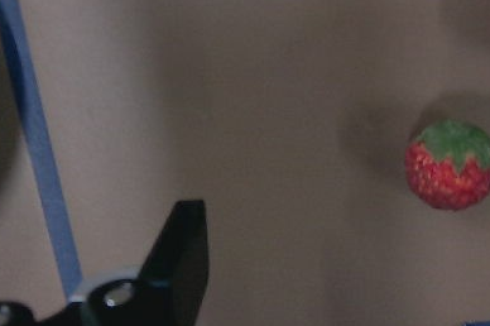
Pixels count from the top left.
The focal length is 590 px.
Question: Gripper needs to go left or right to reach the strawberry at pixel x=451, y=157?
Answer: right

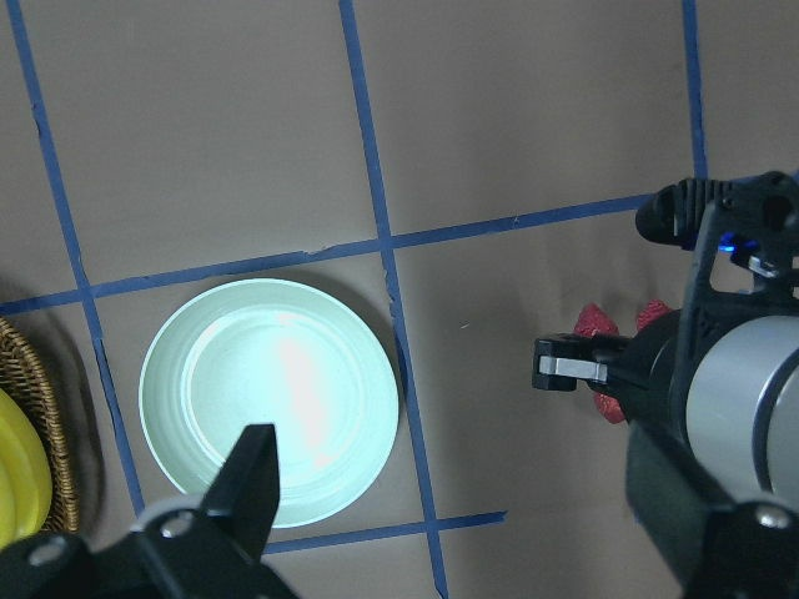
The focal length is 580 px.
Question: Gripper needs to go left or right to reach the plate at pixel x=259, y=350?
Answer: left

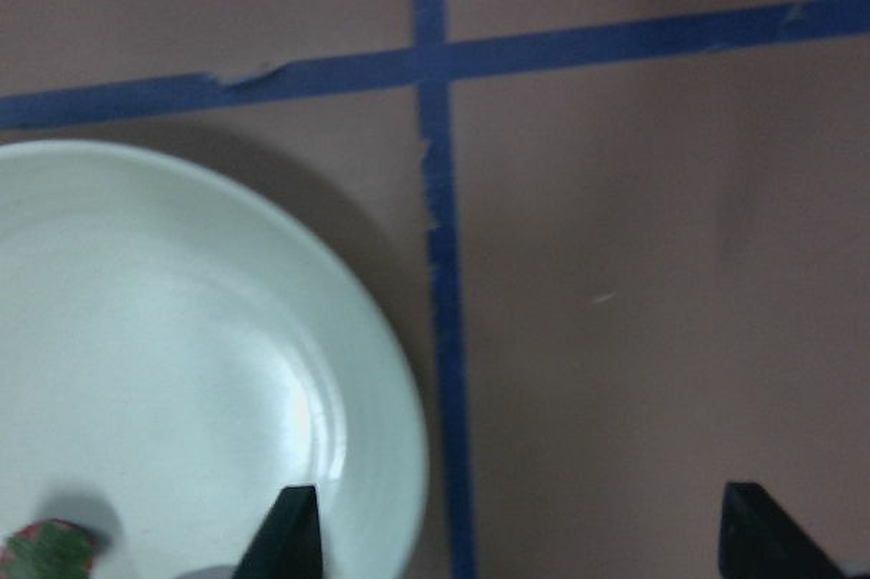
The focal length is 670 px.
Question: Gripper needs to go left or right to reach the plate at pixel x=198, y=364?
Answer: left

